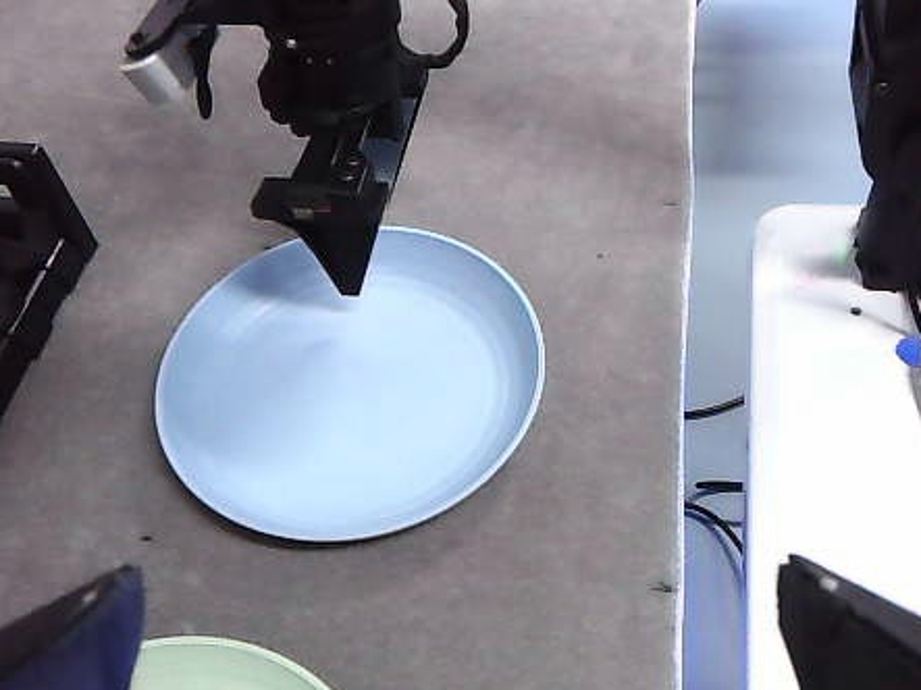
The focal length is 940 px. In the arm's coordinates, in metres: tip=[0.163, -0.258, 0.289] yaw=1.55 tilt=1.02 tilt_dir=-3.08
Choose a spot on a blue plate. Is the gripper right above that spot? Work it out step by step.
Blue plate: at (348, 387)
Going straight down, the gripper lands: below the image
Offset right in the image ≈ -0.096 m
Offset up in the image ≈ 0.253 m
Image right, in the arm's axes = (cos(yaw), sin(yaw)) = (cos(1.55), sin(1.55)) = (0.021, 1.000)
Image up, in the arm's axes = (-sin(yaw), cos(yaw)) = (-1.000, 0.021)
Move = offset right · image right + offset up · image up = -0.096 · (0.021, 1.000) + 0.253 · (-1.000, 0.021) = (-0.255, -0.091) m
Target = tip + move = (0.163, -0.258) + (-0.255, -0.091) = (-0.092, -0.349) m
Length of the move = √((-0.255)² + (-0.091)²) = 0.271 m
Lined up (within 0.02 m)? 0.271 ≥ 0.02, so no
